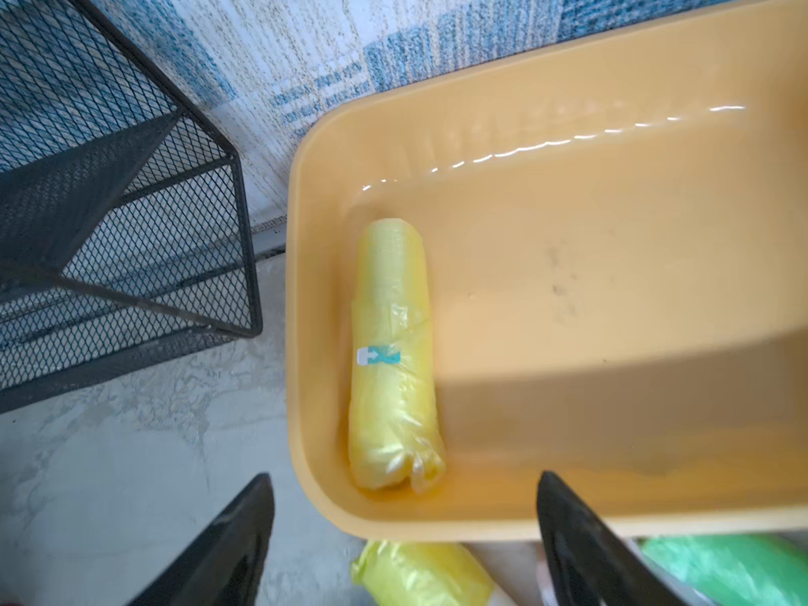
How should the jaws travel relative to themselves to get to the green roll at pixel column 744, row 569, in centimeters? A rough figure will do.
Right 15 cm, down 8 cm, forward 2 cm
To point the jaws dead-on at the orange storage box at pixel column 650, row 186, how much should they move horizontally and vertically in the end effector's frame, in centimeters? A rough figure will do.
Right 17 cm, up 4 cm
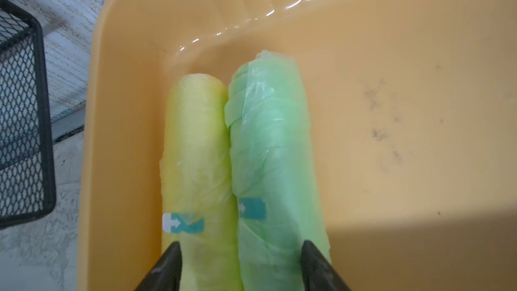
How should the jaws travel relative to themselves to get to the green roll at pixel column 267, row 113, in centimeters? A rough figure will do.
Right 1 cm, up 5 cm, forward 3 cm
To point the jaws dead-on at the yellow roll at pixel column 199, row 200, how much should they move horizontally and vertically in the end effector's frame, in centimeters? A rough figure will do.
Left 2 cm, up 2 cm
